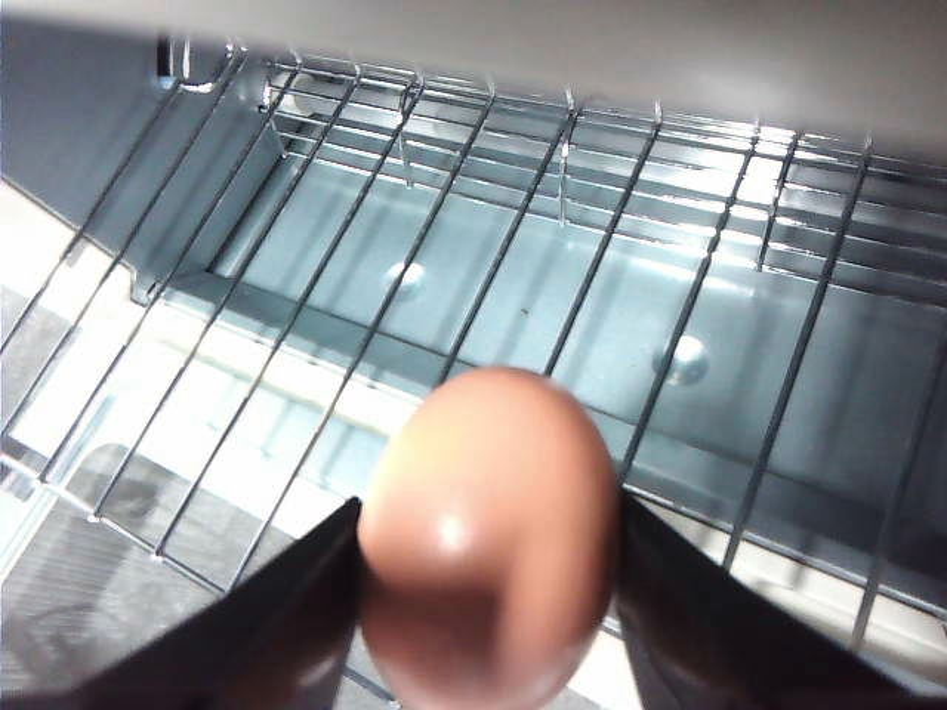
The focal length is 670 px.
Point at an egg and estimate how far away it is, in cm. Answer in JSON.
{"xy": [489, 524], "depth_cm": 9.0}
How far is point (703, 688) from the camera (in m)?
0.078
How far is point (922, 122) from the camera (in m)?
0.119
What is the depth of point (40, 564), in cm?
25.5
